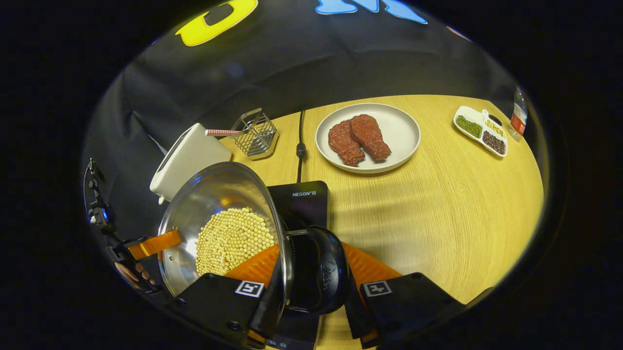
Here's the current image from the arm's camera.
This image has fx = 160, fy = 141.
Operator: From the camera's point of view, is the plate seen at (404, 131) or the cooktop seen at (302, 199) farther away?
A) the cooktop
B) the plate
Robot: B) the plate
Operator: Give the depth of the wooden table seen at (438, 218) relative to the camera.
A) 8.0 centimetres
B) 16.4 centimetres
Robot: B) 16.4 centimetres
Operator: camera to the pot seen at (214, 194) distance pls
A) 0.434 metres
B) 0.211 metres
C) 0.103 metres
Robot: B) 0.211 metres
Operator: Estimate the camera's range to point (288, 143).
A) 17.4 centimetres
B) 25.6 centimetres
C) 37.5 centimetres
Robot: C) 37.5 centimetres
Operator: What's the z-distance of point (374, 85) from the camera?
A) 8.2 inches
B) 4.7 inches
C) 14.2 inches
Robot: C) 14.2 inches
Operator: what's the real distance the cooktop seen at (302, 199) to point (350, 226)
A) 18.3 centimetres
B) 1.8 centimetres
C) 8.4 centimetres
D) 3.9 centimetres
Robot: C) 8.4 centimetres
